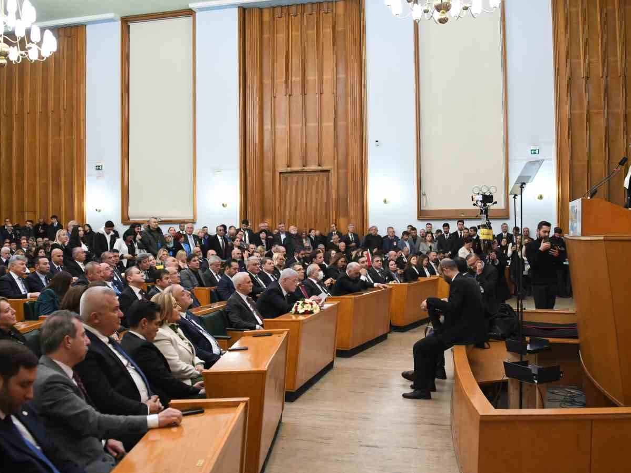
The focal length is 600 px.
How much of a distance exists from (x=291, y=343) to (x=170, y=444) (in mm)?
2875

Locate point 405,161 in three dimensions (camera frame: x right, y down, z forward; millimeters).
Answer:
(2018, -1672, 13506)

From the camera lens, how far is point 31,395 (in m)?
1.96

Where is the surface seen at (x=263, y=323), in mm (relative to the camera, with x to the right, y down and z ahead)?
(-471, 781, 5408)

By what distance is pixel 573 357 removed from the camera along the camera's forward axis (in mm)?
5639

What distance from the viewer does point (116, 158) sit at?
48.8ft

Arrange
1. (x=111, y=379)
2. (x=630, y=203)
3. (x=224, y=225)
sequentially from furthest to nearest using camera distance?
(x=224, y=225)
(x=630, y=203)
(x=111, y=379)

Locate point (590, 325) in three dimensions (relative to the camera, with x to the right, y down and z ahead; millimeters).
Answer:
(1857, 603, 4085)

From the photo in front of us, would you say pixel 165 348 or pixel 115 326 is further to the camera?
pixel 165 348

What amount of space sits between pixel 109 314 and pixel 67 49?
47.4 ft

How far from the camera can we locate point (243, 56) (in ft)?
46.5

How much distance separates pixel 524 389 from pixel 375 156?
9618mm

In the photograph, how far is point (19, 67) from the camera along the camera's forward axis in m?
15.6

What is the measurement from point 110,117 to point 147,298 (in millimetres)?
10965

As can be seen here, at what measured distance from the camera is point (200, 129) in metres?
14.3

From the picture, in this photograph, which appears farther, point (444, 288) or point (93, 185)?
point (93, 185)

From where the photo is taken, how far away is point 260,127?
14218 mm

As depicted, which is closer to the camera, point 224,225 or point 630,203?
point 630,203

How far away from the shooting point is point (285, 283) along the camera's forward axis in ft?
19.8

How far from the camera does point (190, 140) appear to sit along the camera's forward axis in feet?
47.9

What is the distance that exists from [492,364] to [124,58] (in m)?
12.7

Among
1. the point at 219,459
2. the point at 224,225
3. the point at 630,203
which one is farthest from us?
the point at 224,225

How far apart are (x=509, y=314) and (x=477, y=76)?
27.4 feet
